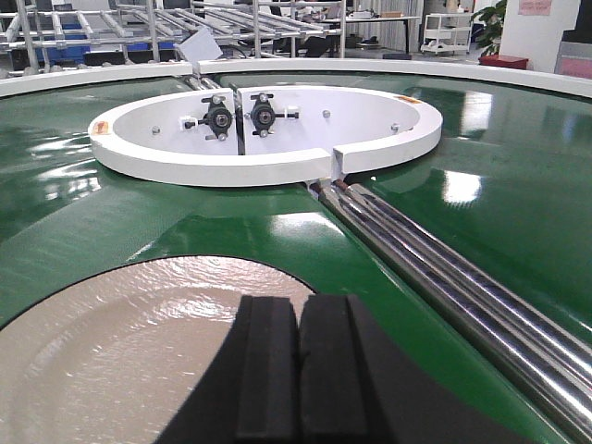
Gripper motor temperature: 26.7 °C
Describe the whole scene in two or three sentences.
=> A shiny green surface holds a white, rounded raised rim with two dark fittings inside it, and parallel metal bars run across the surface to the right. A flat, round beige piece lies in the foreground, partly behind the dark gripper fingers. Tables, chairs and a red potted plant can be seen in the background of the bright room.
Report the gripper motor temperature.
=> 26.7 °C
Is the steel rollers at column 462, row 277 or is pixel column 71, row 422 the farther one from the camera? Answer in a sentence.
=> Ranking the steel rollers at column 462, row 277 and pixel column 71, row 422 by depth, the farther comes out as the steel rollers at column 462, row 277.
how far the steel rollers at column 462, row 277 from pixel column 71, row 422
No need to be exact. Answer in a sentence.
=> distance from the steel rollers at column 462, row 277 to pixel column 71, row 422 is roughly 33cm
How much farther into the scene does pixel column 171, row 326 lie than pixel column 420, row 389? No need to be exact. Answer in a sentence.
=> Behind pixel column 420, row 389, at a greater camera distance, sits pixel column 171, row 326, by 25cm.
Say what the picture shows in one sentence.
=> The picture shows a robot gripper's dark fingers over a glossy green surface with a round beige piece, a white curved rim and metal bars, in a room with furniture behind.
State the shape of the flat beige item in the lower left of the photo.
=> Round, like a disk
